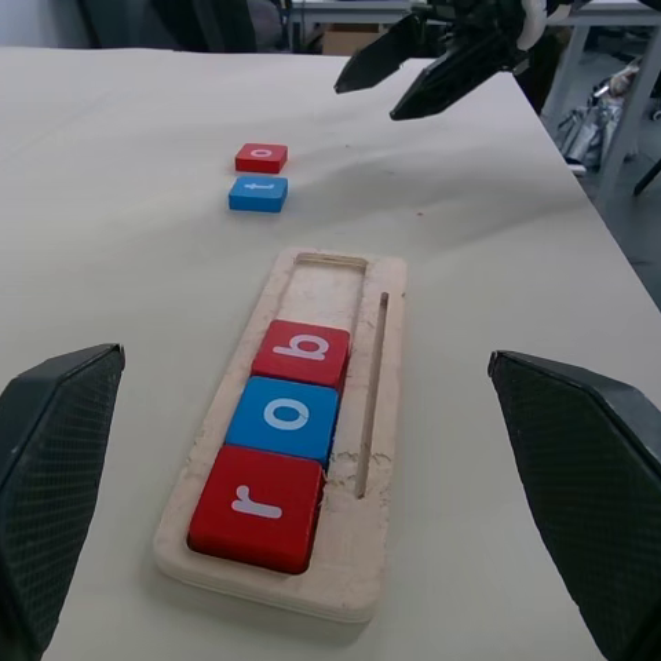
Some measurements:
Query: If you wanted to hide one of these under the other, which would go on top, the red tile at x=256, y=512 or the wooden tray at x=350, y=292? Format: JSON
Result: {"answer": "the wooden tray"}
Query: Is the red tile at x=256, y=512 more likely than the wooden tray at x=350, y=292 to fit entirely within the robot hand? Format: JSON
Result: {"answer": "yes"}
